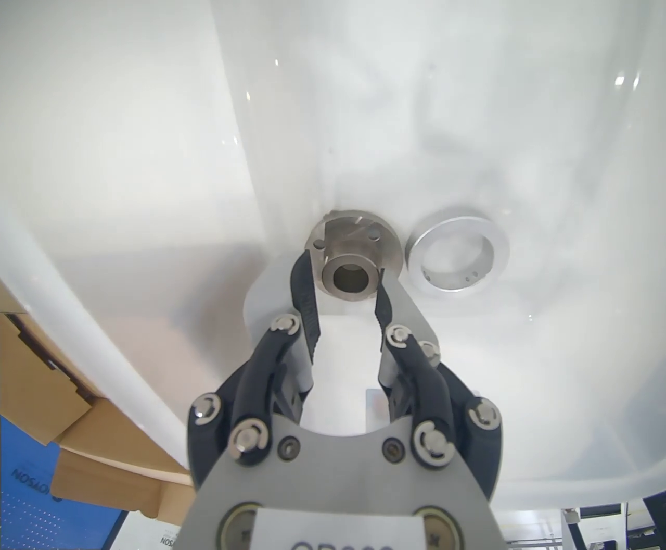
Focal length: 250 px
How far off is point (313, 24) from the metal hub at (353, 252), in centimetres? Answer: 9
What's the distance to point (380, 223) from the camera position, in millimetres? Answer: 128
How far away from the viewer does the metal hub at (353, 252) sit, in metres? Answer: 0.13
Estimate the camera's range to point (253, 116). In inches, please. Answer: 4
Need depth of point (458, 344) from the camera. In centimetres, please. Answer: 18
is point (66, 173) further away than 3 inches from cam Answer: yes
